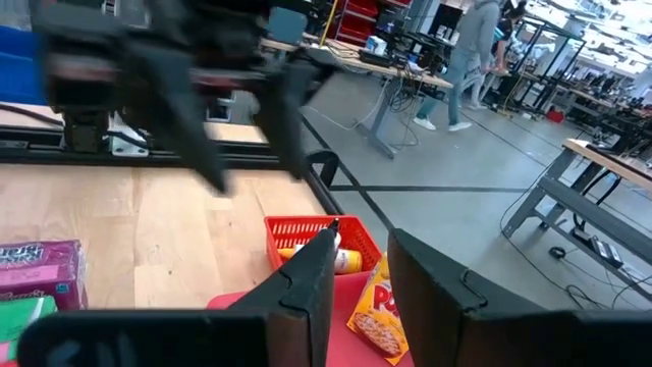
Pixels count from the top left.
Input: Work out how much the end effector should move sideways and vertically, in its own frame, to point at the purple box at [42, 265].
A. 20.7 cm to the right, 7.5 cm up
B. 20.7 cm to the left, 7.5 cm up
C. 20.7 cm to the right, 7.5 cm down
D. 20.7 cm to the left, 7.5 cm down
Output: D. 20.7 cm to the left, 7.5 cm down
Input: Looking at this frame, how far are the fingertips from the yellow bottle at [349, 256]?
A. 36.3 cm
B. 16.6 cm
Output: A. 36.3 cm
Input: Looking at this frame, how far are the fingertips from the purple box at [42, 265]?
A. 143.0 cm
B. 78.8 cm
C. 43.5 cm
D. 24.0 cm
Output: D. 24.0 cm
